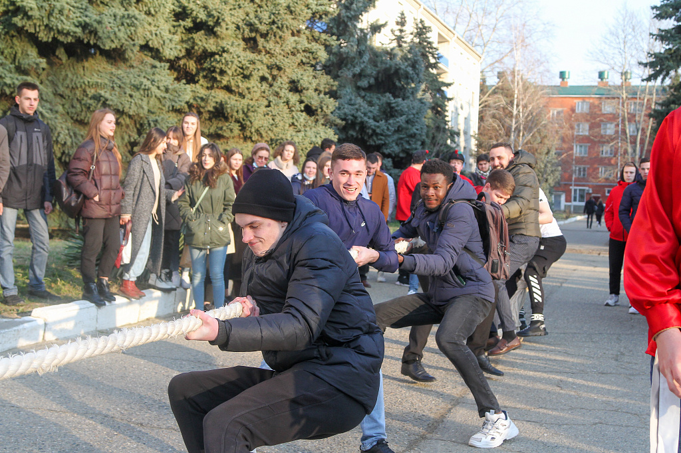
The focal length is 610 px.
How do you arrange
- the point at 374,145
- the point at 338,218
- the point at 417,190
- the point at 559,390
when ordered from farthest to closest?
1. the point at 374,145
2. the point at 417,190
3. the point at 559,390
4. the point at 338,218

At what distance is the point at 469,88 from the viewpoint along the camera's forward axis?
52.1 meters

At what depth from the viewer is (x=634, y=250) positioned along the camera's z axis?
6.61 feet

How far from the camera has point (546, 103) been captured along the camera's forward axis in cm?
5844

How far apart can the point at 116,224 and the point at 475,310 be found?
4.24 m

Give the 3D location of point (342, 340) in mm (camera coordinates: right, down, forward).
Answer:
(10, 495, 2629)

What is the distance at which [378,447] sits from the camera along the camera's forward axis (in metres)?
3.49

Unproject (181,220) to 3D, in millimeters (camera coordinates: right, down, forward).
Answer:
(-1884, -75, 7195)

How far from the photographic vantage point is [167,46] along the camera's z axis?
1335 centimetres

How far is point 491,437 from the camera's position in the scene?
3.96 metres

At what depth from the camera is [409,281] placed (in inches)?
400

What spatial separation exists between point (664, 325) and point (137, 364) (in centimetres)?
463

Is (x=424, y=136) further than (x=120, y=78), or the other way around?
(x=424, y=136)

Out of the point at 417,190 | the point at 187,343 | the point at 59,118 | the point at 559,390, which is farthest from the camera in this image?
the point at 59,118

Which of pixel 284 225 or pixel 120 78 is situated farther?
pixel 120 78

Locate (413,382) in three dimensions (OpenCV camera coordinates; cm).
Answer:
(65, 139, 539)

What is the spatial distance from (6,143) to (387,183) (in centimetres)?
601

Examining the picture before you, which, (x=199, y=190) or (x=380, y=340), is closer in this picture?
(x=380, y=340)

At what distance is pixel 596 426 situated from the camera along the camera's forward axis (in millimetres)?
4375

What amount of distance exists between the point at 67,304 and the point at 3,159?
5.43 feet

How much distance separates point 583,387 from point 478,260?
1.74 m

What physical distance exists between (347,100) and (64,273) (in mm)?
14576

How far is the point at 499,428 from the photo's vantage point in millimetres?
3992
